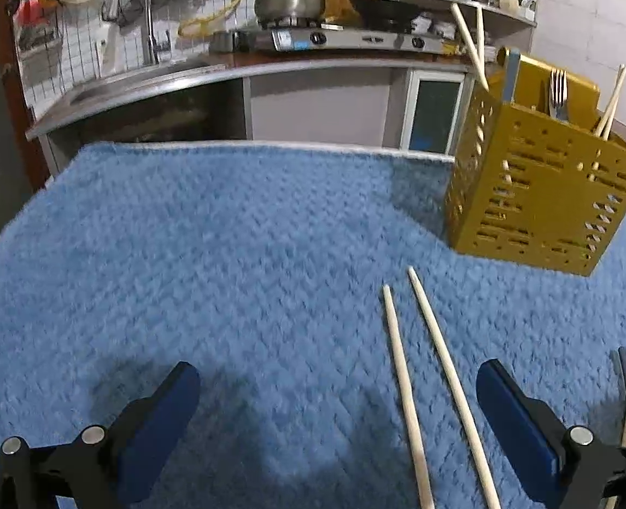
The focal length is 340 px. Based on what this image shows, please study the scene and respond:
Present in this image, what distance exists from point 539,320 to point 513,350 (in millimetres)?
40

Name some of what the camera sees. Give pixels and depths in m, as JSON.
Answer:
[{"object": "gas stove", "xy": [336, 39], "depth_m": 0.903}, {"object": "yellow perforated utensil holder", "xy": [544, 195], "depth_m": 0.204}, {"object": "blue towel", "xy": [238, 261], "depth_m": 0.241}]

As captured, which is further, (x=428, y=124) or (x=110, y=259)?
(x=428, y=124)

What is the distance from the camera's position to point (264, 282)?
8.91 inches

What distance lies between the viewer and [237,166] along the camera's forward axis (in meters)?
0.348

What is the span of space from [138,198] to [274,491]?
286 millimetres

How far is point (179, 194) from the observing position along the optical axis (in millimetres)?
308

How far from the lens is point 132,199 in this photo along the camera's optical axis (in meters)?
0.302

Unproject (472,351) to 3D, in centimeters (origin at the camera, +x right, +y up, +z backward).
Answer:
(9.8, -5.9, -18.6)

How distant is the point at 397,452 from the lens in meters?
0.142

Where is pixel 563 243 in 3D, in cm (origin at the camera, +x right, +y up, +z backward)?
(20.7, 1.2, -22.5)

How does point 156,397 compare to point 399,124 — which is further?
point 399,124

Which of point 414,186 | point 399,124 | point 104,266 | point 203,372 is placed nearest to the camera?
point 203,372

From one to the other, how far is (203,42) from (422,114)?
3.007 feet

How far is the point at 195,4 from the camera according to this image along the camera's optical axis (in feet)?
3.244

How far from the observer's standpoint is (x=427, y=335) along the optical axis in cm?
19.6

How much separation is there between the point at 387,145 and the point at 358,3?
0.602m

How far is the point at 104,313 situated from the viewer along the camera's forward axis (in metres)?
0.200
